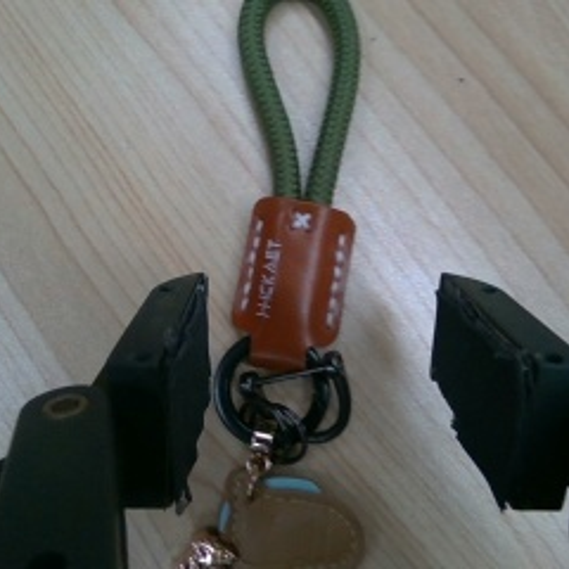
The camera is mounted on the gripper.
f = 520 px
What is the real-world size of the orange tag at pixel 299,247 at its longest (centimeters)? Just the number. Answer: 3.9
